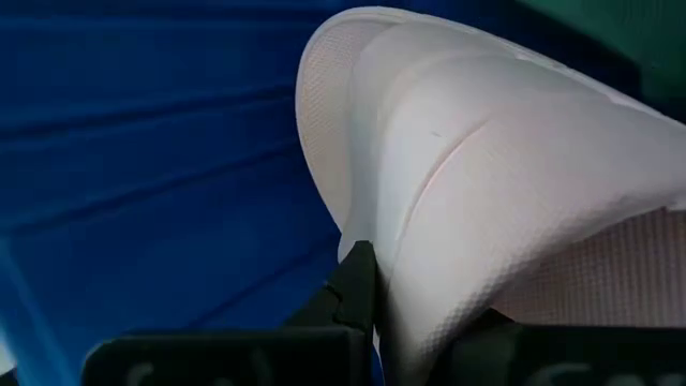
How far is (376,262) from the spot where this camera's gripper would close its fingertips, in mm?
19

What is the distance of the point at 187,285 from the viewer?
5.66 inches

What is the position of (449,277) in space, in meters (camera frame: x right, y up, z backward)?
(0.021, -0.016, -0.069)

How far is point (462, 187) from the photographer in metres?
0.077

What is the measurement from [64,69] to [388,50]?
0.097 meters

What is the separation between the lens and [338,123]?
0.459ft

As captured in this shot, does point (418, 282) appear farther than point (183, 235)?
No

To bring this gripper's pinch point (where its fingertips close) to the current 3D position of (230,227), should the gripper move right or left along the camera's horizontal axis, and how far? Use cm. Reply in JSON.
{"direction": "left", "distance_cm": 6.4}

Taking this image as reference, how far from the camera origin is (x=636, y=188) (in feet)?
0.203

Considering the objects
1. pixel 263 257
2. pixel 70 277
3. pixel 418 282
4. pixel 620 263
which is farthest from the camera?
pixel 263 257

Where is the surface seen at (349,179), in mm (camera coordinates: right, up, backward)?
(2, 7, -138)

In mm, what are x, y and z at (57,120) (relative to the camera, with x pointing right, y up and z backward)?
(-88, 23, -104)

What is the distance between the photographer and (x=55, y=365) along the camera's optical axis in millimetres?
118

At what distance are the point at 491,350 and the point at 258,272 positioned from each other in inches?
5.27

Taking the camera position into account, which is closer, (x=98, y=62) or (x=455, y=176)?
(x=455, y=176)

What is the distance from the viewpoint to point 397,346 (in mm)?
81

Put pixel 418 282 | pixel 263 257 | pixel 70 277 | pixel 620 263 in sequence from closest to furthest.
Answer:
pixel 418 282, pixel 620 263, pixel 70 277, pixel 263 257

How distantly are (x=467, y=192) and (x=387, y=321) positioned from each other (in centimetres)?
3.8

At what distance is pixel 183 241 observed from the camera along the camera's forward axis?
0.149 m

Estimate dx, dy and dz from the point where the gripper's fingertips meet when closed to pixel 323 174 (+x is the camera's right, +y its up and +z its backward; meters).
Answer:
(-0.020, 0.028, -0.039)

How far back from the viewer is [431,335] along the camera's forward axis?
2.39 inches

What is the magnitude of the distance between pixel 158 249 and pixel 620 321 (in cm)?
16.4

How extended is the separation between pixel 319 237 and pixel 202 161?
70mm

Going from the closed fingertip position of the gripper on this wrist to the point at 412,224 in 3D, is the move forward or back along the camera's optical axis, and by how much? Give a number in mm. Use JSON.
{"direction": "back", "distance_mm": 27}

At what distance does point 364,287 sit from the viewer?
0.073 meters

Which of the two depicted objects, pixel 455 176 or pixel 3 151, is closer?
pixel 455 176
